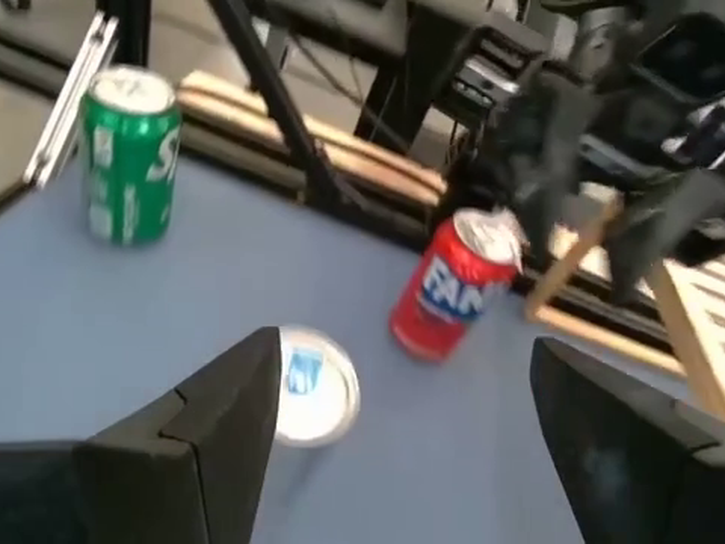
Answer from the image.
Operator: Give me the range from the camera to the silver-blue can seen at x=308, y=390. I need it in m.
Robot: That's 0.201 m.
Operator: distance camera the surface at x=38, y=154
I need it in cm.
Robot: Roughly 41.0 cm.
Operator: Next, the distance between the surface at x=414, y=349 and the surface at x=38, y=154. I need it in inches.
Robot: About 14.0 in.
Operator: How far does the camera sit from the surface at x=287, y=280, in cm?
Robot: Looks like 42.8 cm.
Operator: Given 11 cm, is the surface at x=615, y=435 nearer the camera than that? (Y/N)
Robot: Y
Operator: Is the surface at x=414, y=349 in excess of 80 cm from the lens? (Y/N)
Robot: N
